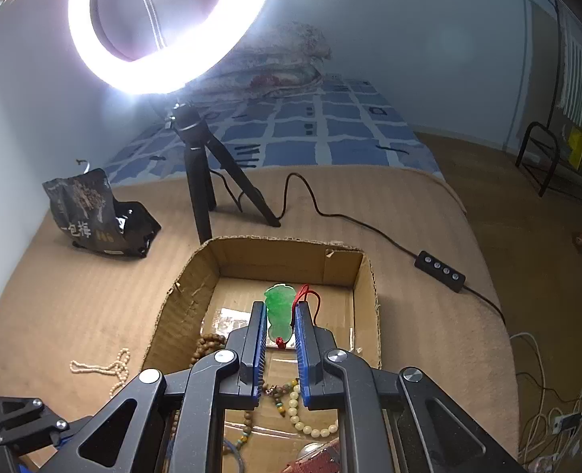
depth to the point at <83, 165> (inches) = 22
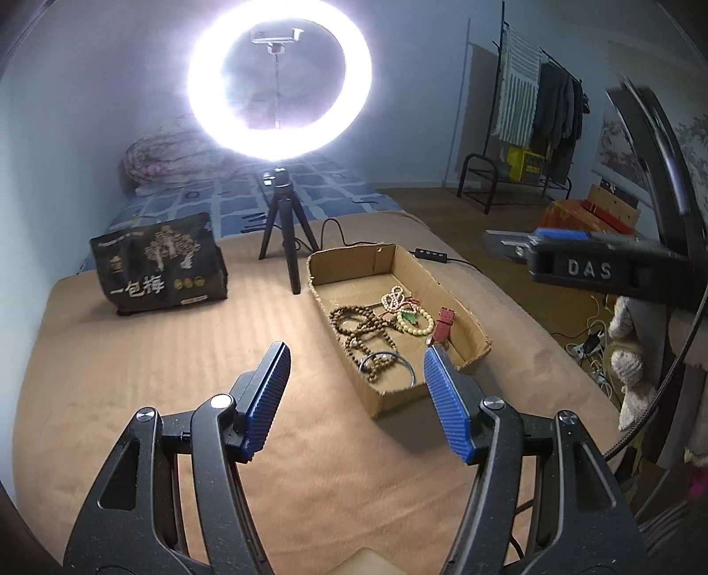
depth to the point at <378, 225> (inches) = 27
